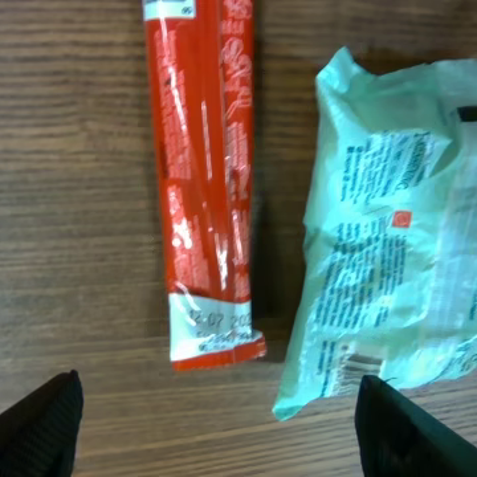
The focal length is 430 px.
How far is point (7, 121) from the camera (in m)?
0.123
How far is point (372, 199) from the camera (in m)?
0.124
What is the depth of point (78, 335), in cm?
15.4
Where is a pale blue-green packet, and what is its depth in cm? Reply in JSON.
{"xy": [436, 191], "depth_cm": 12.3}
